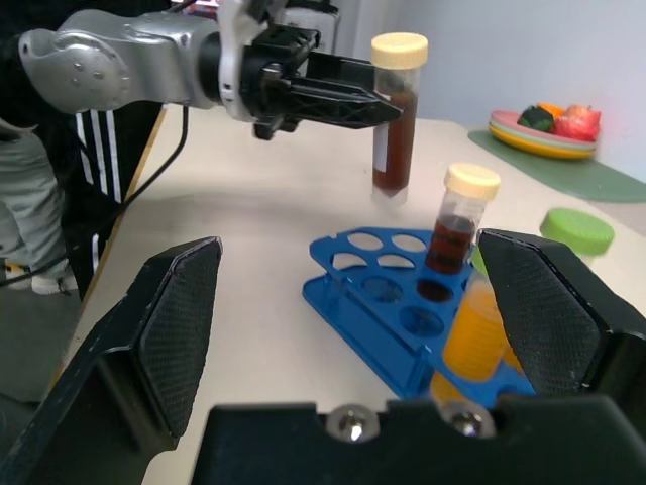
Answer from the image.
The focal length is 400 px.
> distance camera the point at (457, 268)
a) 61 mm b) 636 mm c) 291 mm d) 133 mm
c
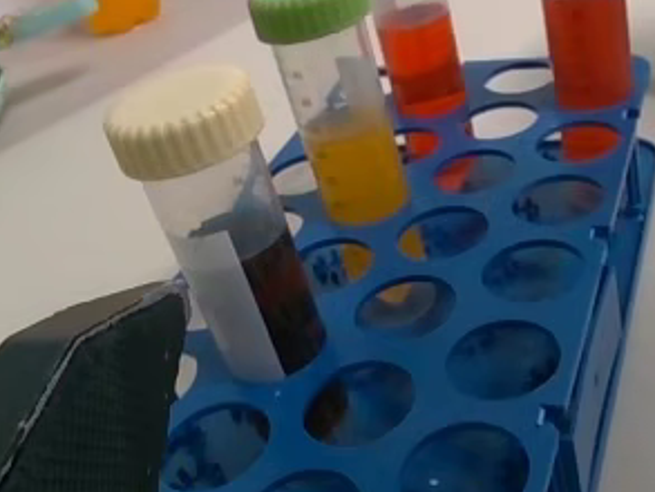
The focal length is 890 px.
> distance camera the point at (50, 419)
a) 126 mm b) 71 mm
b
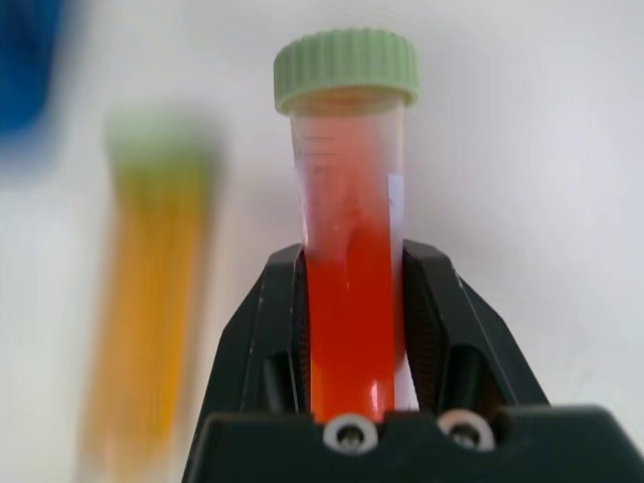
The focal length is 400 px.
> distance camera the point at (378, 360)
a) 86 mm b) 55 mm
a
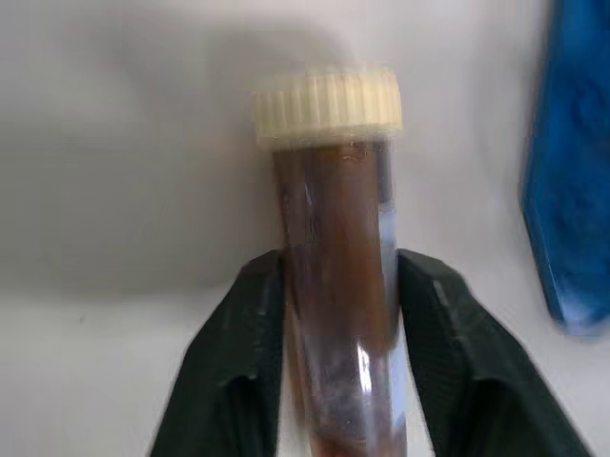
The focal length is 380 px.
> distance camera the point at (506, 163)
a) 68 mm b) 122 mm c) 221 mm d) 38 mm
b
